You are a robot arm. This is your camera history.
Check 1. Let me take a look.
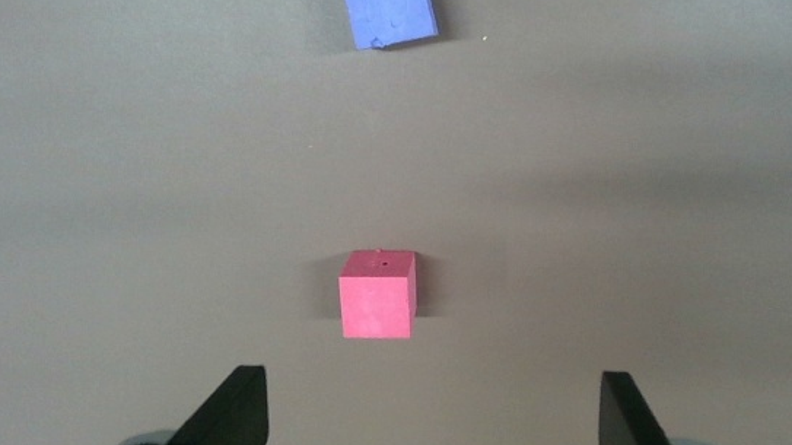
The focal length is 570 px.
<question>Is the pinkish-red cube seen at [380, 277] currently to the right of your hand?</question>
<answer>No</answer>
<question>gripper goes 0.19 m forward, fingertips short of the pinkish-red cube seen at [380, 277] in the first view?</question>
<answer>Yes</answer>
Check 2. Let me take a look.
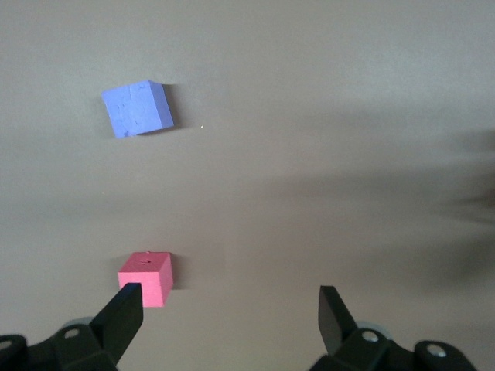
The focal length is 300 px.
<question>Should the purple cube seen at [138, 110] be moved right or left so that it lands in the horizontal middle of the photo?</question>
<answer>Right</answer>
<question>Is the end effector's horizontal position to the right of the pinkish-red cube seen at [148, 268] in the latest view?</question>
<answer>Yes</answer>
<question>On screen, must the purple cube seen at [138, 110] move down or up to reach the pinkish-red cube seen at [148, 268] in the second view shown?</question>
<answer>Down</answer>
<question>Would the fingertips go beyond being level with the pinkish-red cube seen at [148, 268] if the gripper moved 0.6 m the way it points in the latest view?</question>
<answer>Yes</answer>
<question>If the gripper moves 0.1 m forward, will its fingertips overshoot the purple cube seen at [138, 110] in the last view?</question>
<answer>No</answer>
